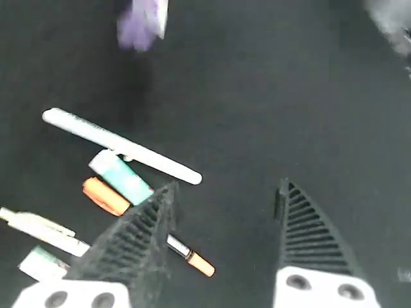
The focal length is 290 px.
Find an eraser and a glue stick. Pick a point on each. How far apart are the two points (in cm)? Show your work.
Eraser: at (42, 264), depth ≈ 22.9 cm
Glue stick: at (120, 178), depth ≈ 25.3 cm
Gap across the image ≈ 8.5 cm
Depth gap = 25.3 − 22.9 = 2.4 cm
Total distance = √(gap across the image² + depth gap²) = √(8.5² + 2.4²) = 8.8 cm
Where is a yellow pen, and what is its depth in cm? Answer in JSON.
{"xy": [38, 224], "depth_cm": 23.8}
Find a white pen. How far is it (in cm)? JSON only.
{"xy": [121, 146], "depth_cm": 26.0}
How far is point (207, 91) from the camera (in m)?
0.290
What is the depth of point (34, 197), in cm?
24.0
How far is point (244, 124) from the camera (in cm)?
30.0
